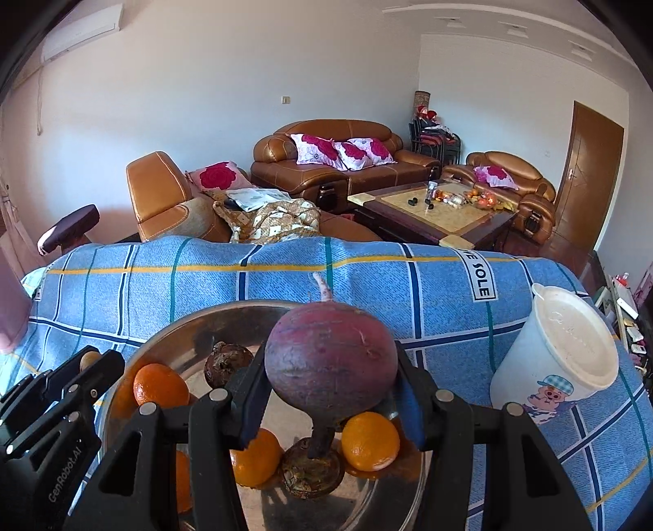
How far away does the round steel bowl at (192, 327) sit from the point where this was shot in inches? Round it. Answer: roughly 8 inches
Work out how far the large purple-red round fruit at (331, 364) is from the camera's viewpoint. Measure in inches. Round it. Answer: roughly 3 inches
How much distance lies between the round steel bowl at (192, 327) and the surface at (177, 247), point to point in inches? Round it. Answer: roughly 4 inches
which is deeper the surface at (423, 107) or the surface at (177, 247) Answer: the surface at (423, 107)
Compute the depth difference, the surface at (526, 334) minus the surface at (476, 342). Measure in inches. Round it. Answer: roughly -3 inches
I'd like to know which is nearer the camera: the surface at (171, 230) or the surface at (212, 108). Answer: the surface at (171, 230)
